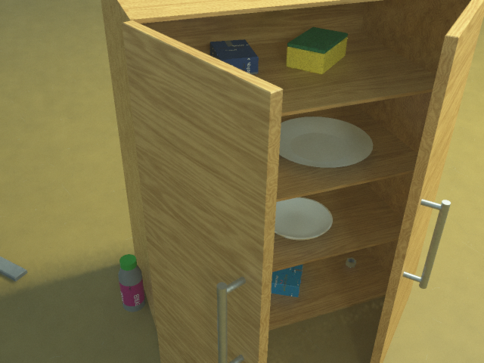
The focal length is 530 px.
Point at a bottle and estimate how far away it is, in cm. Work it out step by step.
Location: (131, 283)
Edges: (120, 284), (142, 281)
Size in pixels = √((142 − 120)² + (284 − 281)²) = 22 px
Physical size ≈ 4.1 cm
Depth = focal length × physical size / size in pixels = 530 × 4.1 / 22 = 98.8 cm
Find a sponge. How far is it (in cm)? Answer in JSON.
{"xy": [316, 50], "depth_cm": 82.2}
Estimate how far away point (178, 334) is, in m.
0.786
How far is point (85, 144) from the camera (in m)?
1.533
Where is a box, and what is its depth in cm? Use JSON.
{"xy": [236, 54], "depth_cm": 83.0}
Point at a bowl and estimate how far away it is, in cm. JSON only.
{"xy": [302, 218], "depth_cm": 99.7}
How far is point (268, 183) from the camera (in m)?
0.477
